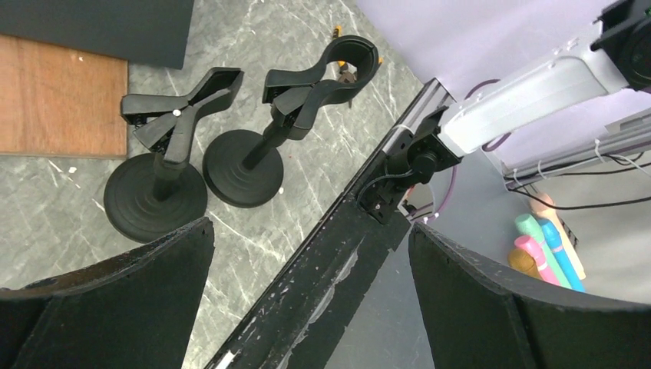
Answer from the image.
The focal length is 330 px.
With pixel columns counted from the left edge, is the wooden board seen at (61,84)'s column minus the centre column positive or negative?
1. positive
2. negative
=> 2
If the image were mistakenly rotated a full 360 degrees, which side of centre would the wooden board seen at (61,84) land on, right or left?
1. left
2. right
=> 1
